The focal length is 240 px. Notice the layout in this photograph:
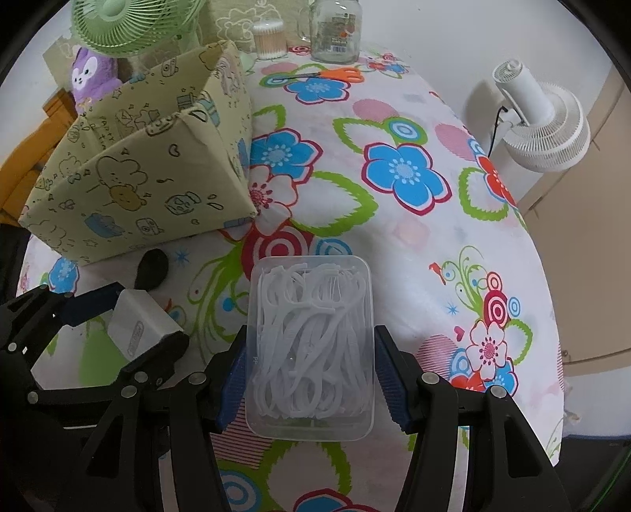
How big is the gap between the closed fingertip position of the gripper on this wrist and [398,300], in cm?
5.9

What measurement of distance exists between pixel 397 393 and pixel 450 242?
0.438 feet

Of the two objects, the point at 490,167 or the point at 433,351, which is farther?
the point at 490,167

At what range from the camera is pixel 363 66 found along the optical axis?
10.91 inches

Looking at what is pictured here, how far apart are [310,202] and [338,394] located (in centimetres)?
13.2

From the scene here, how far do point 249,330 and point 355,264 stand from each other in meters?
0.061

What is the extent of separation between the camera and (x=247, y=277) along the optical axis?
0.514 ft

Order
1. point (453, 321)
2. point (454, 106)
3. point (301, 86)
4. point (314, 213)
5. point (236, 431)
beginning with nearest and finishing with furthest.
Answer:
point (236, 431) → point (453, 321) → point (314, 213) → point (301, 86) → point (454, 106)

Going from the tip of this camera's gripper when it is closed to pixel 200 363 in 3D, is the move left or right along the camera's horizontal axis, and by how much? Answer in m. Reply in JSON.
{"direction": "left", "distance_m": 0.074}

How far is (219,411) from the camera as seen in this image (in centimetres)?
6.2

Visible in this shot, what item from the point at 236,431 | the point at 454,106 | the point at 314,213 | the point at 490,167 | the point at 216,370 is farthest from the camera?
the point at 454,106

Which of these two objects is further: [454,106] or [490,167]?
[454,106]

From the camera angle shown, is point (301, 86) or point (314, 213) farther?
point (301, 86)

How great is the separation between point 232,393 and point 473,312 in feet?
0.516

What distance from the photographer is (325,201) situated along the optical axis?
0.578 feet

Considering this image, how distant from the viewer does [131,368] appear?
83mm

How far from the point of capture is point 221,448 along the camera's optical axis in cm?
11.6

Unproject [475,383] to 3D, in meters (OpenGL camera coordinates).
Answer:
(0.110, -0.077, -0.124)

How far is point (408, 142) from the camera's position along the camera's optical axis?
0.202 metres

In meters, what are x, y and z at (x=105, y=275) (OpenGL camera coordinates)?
(-0.188, -0.006, -0.160)

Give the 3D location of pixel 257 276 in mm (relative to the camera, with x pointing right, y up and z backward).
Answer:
(-27, -3, -117)

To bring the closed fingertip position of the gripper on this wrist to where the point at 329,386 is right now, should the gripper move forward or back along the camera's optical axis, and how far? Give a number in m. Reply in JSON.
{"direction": "back", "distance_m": 0.030}

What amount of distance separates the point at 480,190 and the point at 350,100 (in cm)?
17.5

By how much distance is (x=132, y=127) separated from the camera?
0.573ft

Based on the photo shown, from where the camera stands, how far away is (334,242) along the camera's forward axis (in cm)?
16.4

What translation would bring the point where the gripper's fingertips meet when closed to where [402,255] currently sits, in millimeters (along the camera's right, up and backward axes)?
(60, 46, -30)

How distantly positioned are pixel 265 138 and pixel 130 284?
7.08 inches
